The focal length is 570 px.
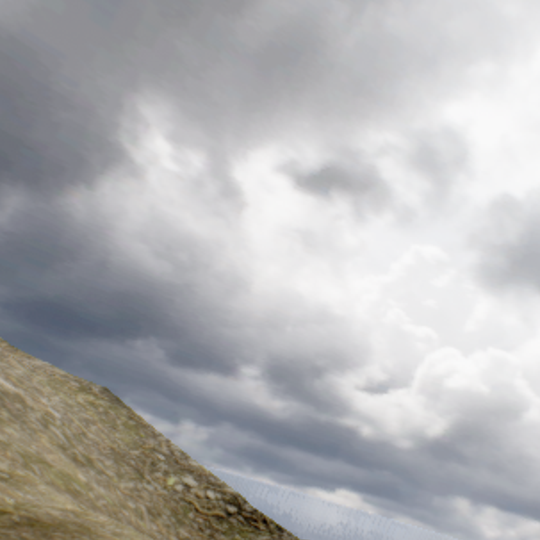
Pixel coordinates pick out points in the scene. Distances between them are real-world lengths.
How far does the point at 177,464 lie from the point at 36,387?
10.4 metres

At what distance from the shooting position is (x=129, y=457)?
36.8 meters

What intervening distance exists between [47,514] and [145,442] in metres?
24.4

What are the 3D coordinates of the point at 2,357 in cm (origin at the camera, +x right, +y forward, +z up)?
(-1620, 3838, -579)

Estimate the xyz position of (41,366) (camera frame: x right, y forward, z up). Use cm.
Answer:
(-1745, 4803, -801)

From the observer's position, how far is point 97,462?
32.5 m

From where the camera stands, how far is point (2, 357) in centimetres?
3838

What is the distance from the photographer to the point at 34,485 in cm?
2031

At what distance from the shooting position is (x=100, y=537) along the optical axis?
16479 millimetres

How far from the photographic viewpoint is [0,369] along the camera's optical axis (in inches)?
1325

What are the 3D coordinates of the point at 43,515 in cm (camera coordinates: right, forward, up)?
(-612, 1653, -696)

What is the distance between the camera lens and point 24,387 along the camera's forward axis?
3411cm

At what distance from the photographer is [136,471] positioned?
1395 inches

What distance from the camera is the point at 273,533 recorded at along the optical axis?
35940 millimetres
